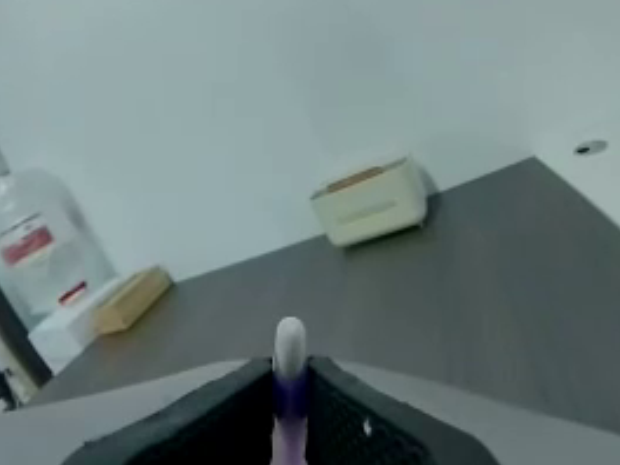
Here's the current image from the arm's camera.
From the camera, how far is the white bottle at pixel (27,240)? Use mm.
805 millimeters
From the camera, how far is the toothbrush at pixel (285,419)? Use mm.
98 millimeters
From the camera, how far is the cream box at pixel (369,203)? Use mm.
571 millimeters
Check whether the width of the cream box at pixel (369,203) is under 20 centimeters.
Yes
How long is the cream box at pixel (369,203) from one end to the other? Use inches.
7.6 inches
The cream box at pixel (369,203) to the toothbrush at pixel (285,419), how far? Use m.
0.495 meters
